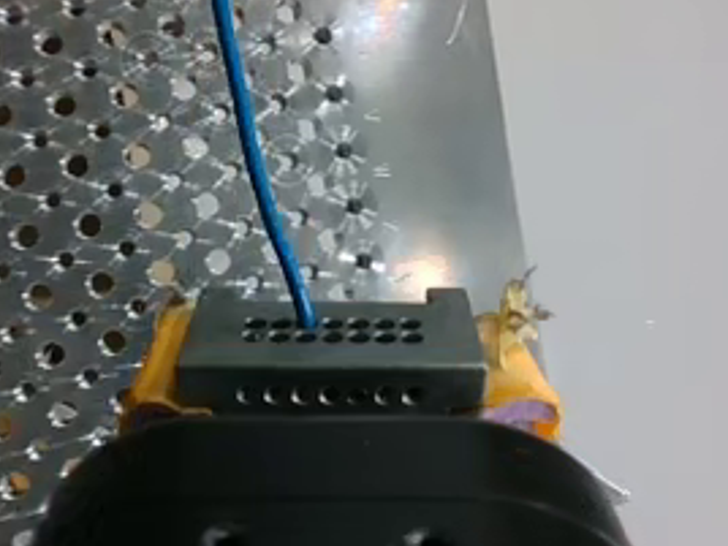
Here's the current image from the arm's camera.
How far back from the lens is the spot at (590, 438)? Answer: 13.6 inches
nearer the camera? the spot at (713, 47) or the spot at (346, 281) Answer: the spot at (346, 281)
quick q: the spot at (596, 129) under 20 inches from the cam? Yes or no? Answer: yes
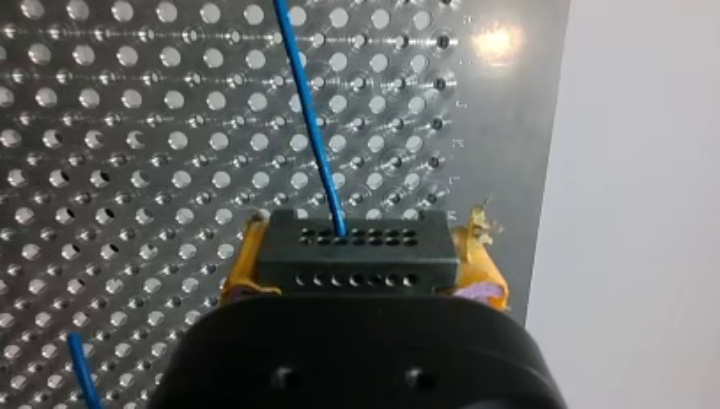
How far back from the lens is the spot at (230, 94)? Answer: 11.2 inches
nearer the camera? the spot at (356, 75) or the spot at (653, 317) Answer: the spot at (356, 75)
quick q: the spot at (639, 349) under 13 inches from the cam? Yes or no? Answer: no
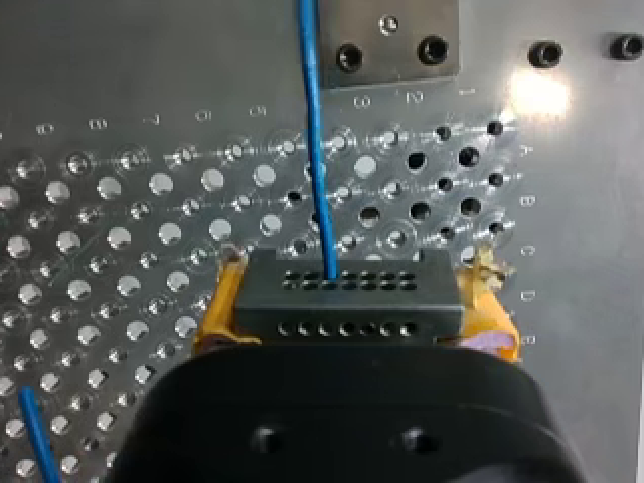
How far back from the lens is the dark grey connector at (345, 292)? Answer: 4.4 inches
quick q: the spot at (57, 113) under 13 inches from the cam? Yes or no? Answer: yes
